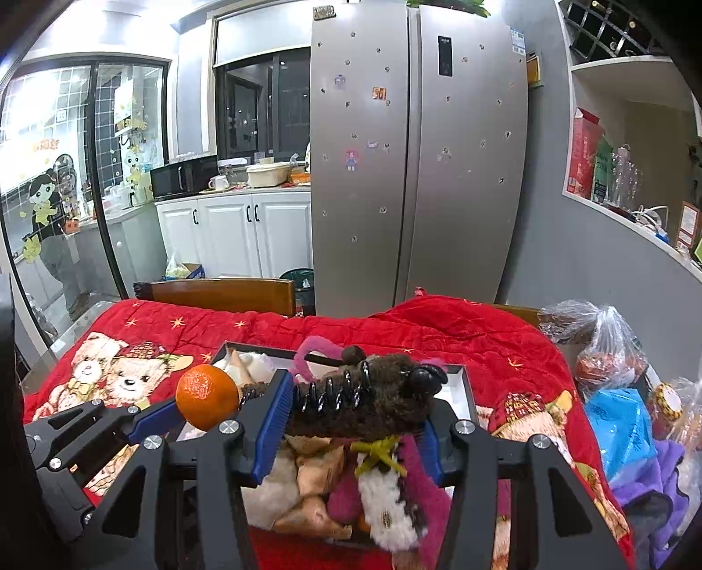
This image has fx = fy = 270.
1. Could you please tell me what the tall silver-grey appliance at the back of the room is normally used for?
Keeping food cold
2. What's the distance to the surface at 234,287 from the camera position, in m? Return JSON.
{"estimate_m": 0.55}
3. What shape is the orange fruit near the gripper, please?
Round, like a ball
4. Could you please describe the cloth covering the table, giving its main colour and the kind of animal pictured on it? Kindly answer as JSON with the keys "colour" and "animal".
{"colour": "red", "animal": "bear"}
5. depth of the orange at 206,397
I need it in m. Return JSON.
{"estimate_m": 0.13}
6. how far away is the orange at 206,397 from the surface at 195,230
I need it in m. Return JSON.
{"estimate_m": 1.91}
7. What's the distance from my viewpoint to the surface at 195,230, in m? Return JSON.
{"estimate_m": 1.66}
